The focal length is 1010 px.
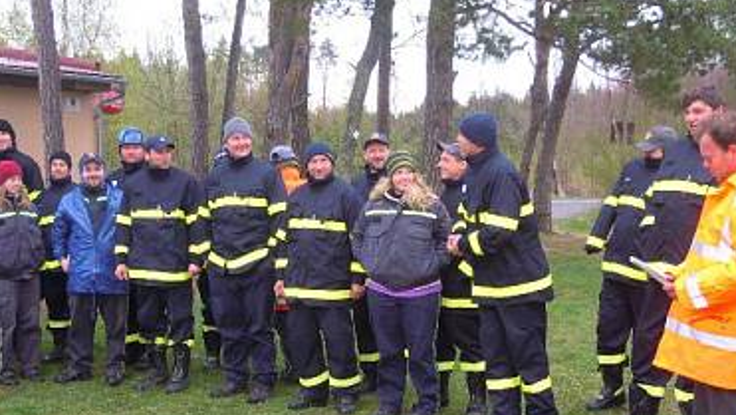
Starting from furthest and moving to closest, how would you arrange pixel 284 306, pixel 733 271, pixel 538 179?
pixel 538 179 > pixel 284 306 > pixel 733 271

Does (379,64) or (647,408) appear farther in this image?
(379,64)

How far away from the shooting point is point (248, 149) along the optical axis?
766 centimetres

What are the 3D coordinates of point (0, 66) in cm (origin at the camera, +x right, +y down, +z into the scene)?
(-749, -287, 2044)

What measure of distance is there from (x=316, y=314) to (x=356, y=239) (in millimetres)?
760

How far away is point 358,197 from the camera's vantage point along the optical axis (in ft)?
24.3

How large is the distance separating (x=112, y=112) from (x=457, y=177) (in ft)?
59.1

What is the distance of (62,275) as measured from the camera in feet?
29.8

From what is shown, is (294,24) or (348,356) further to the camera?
(294,24)

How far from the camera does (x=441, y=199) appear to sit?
7314 millimetres

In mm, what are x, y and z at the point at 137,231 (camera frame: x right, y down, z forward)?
(-1828, 189, 7978)

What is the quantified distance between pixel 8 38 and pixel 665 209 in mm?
35822

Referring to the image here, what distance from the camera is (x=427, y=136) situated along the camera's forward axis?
18087 millimetres

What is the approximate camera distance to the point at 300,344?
7.45 metres

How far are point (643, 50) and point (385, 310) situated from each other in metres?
8.34

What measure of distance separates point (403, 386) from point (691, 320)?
2.85 m

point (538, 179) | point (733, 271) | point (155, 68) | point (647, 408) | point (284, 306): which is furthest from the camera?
point (155, 68)

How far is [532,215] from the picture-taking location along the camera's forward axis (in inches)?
250

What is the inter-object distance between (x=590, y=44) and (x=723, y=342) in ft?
33.7

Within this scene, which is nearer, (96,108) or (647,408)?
(647,408)

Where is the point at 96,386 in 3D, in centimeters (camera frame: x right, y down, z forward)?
(-223, 146, 820)

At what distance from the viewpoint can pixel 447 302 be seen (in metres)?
7.22

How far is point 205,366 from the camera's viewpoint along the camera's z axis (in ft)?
29.6
